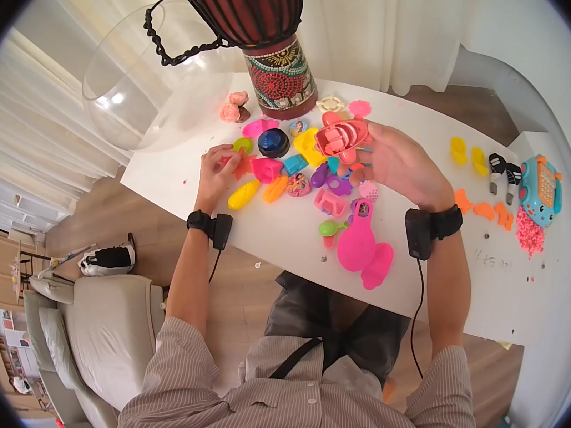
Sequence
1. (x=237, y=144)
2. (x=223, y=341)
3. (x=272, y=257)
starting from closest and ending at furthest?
(x=272, y=257)
(x=237, y=144)
(x=223, y=341)

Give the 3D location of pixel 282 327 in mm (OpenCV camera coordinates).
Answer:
(-10, 283, 498)

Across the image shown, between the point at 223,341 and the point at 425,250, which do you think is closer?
the point at 425,250

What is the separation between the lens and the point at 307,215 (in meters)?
0.412

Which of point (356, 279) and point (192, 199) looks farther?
point (192, 199)

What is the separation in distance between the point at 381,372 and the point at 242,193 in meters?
0.504

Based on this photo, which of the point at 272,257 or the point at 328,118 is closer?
the point at 328,118

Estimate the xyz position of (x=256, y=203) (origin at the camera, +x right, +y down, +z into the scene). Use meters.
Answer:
(-0.058, -0.021, 0.440)

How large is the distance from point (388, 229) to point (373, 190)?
0.258 ft

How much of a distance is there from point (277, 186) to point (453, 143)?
0.420m

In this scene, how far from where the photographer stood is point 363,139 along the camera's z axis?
215 millimetres

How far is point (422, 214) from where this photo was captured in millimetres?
233

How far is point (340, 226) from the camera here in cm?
39.3

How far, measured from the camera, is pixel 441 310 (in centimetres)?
24.6

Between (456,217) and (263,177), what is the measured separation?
14.30 inches

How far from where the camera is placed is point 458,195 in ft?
1.132

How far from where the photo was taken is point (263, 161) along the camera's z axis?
467 millimetres

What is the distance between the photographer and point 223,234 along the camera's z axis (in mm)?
426

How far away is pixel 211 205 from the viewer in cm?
43.5

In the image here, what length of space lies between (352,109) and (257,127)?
0.227 metres

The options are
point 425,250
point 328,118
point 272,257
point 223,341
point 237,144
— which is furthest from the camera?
point 223,341

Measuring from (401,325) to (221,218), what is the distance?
0.483 meters

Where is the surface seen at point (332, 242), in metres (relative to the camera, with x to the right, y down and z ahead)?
(0.084, 0.052, 0.388)
